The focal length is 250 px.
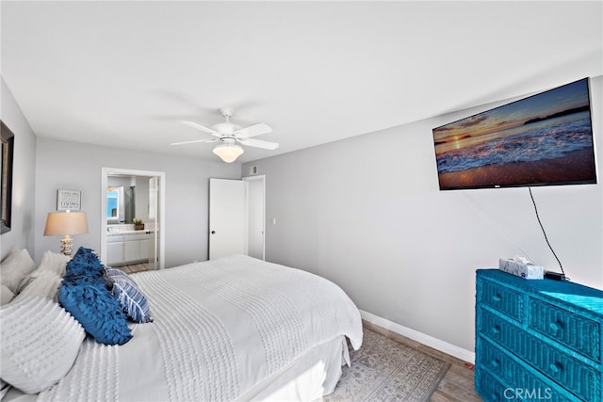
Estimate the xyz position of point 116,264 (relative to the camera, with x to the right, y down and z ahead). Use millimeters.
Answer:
(-4030, 1374, 5398)

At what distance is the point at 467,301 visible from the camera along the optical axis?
2.34m

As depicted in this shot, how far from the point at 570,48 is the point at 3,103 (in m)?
3.70

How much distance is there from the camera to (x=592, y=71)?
5.50ft

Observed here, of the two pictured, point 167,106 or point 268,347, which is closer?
point 268,347

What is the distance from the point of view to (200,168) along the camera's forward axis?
4.84 meters

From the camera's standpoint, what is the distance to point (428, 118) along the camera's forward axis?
260cm

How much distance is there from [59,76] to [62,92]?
0.34m

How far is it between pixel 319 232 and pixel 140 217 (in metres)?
4.82

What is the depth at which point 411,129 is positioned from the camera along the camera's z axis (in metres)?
2.75

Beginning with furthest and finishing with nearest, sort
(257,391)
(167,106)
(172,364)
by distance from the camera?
(167,106), (257,391), (172,364)

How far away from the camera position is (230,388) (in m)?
1.33

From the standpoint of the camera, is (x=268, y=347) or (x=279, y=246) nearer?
(x=268, y=347)

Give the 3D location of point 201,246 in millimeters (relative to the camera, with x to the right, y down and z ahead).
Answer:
(-1947, 877, 4812)

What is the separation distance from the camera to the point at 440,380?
209 centimetres

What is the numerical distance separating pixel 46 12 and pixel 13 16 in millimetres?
174

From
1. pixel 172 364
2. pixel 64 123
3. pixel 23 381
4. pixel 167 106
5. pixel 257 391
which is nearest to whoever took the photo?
pixel 23 381

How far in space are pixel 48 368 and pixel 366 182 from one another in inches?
118

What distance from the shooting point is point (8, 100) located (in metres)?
1.91

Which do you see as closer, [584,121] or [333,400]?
[584,121]

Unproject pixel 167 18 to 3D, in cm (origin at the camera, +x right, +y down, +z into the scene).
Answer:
(-64, -88, 119)

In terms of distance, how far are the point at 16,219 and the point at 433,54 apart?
372cm

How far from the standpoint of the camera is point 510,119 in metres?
1.72
